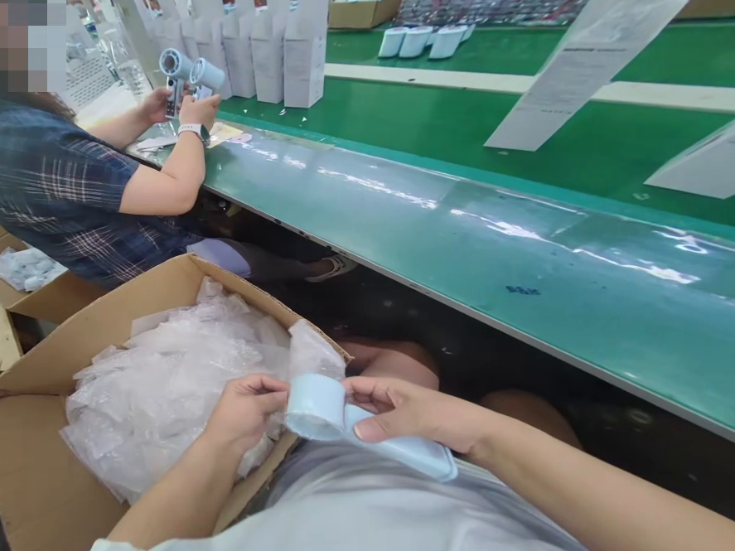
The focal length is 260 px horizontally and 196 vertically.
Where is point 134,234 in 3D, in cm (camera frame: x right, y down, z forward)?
(-49.0, -13.2, 44.3)

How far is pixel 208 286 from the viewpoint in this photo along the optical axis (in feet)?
1.900

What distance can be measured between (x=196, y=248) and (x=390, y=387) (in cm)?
58.3

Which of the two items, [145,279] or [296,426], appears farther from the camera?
[145,279]

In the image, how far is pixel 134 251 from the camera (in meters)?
0.462

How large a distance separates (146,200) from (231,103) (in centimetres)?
60.0

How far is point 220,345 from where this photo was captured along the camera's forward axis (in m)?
0.569

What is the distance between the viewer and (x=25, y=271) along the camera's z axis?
2.146 ft

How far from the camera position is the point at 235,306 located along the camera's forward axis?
25.42 inches

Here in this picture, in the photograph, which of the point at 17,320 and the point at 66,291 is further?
the point at 17,320

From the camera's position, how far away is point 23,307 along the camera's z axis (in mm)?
530

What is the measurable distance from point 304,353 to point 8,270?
1.480 metres

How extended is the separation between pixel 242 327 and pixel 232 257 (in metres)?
0.264

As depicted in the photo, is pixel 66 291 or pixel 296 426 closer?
pixel 296 426

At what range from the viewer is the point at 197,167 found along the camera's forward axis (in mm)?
457

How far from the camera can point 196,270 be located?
534mm

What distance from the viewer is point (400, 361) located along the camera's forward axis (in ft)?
1.942

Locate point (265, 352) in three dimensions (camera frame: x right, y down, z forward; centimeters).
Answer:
(-23.1, 25.8, 62.5)

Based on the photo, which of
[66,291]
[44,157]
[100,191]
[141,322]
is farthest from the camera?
[66,291]

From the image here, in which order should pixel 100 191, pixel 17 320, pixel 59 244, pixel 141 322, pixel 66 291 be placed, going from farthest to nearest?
pixel 17 320 > pixel 66 291 > pixel 141 322 > pixel 59 244 > pixel 100 191

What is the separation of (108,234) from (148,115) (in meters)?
0.437

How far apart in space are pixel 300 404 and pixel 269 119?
813 millimetres

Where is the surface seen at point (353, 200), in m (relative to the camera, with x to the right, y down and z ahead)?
(-0.023, -0.171, 0.500)
